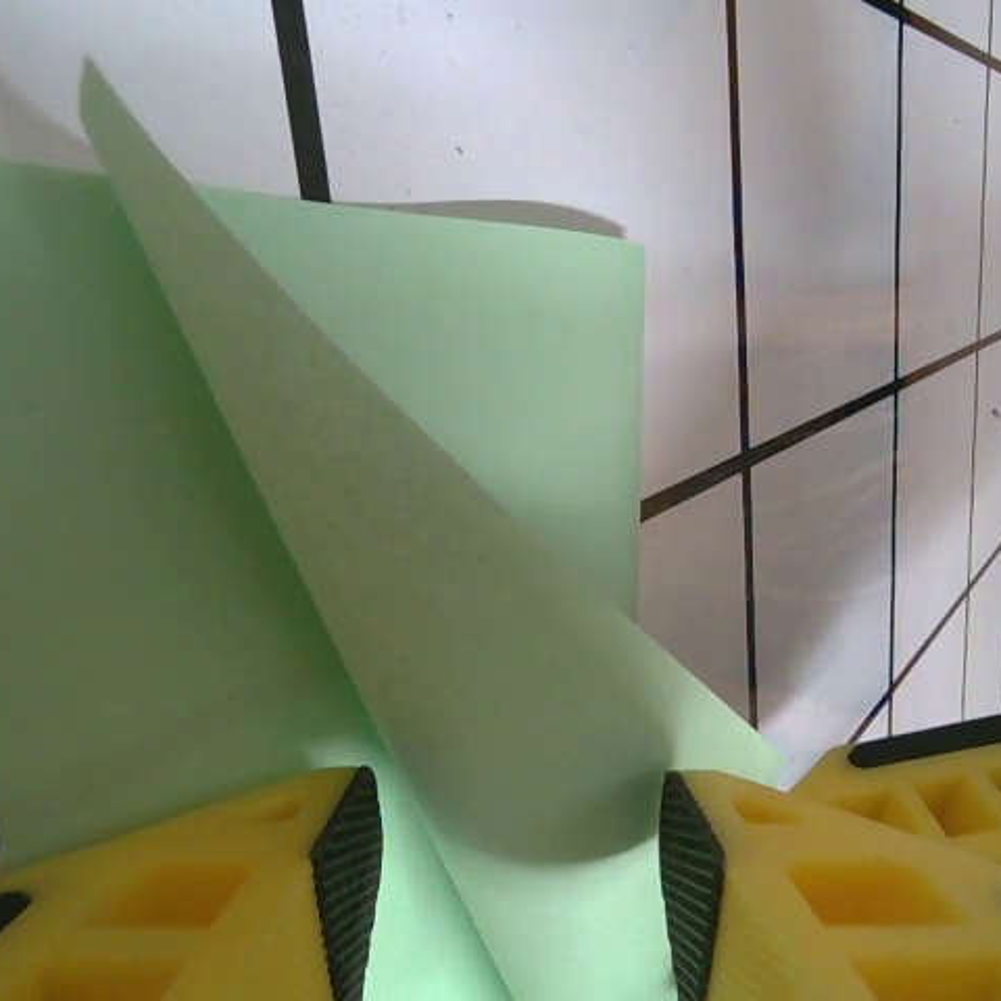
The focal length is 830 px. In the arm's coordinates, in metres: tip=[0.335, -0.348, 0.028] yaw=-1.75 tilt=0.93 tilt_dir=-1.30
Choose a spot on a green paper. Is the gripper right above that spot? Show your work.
Green paper: at (532, 718)
Spot straight below the gripper: (458, 781)
Error right in the image ≈ 0.009 m
Error up in the image ≈ 0.007 m
Image right, in the arm's axes = (cos(yaw), sin(yaw)) = (cos(-1.75), sin(-1.75)) = (-0.178, -0.984)
Image up, in the arm's axes = (-sin(yaw), cos(yaw)) = (0.984, -0.178)
Move = error right × image right + error up × image up = 0.009 × (-0.178, -0.984) + 0.007 × (0.984, -0.178) = (0.005, -0.010) m
Target = tip + move = (0.335, -0.348) + (0.005, -0.010) = (0.340, -0.358) m
Length of the move = √(0.005² + (-0.010)²) = 0.011 m
Lined up (within 0.02 m)? 0.011 < 0.02, so yes
